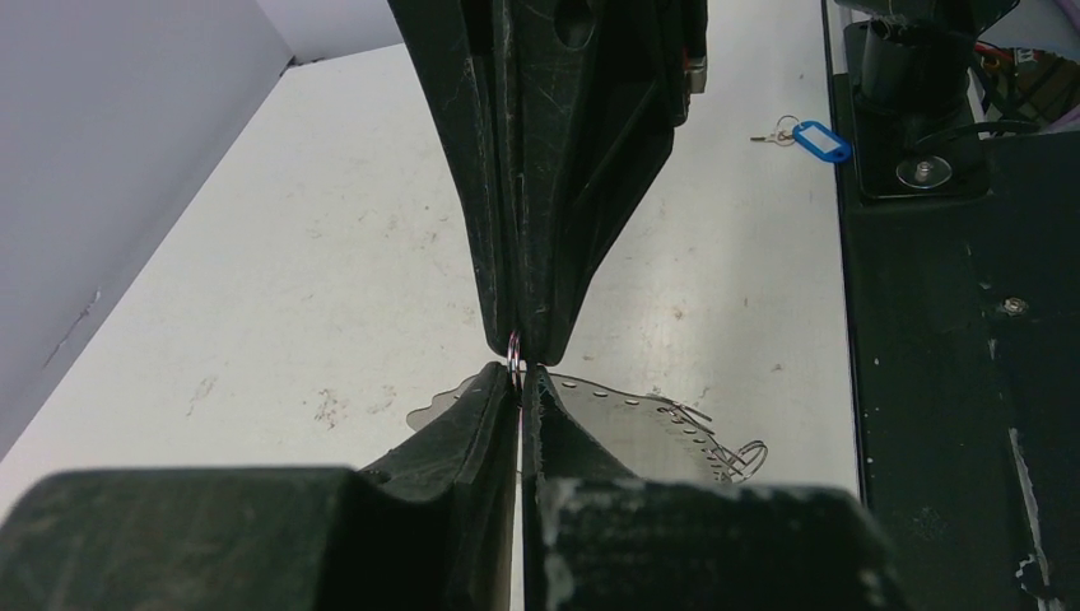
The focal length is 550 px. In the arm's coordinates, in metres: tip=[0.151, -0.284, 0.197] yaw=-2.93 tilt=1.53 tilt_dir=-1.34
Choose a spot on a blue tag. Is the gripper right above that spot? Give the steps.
Blue tag: pixel (811, 134)
Going straight down, the gripper lands at: (518, 374)
Error right in the image ≈ 0.160 m
Error up in the image ≈ 0.278 m
Image right, in the arm's axes = (cos(yaw), sin(yaw)) = (cos(-2.93), sin(-2.93)) = (-0.978, -0.210)
Image up, in the arm's axes = (-sin(yaw), cos(yaw)) = (0.210, -0.978)
Move = error right × image right + error up × image up = 0.160 × (-0.978, -0.210) + 0.278 × (0.210, -0.978) = (-0.098, -0.305) m
Target = tip + move = (0.151, -0.284) + (-0.098, -0.305) = (0.053, -0.589) m
Distance to move = √((-0.098)² + (-0.305)²) = 0.320 m
Lined up (within 0.02 m)? 0.320 ≥ 0.02, so no
